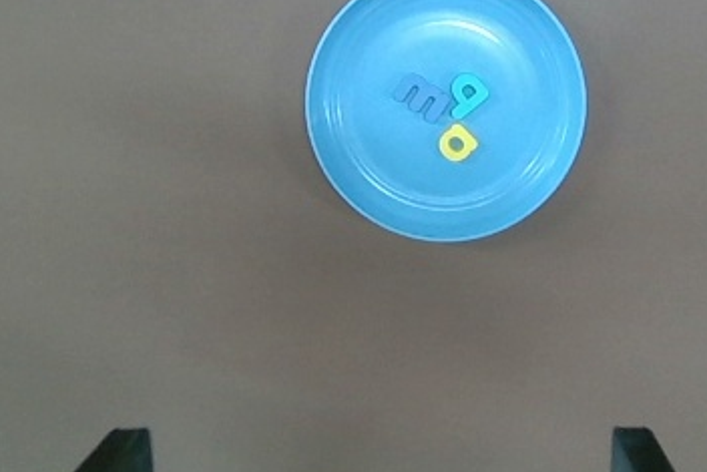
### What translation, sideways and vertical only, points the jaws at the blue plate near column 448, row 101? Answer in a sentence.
Slide 2.0 centimetres right and 6.3 centimetres up.

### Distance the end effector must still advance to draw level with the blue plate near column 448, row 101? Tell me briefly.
Around 40.6 centimetres forward.

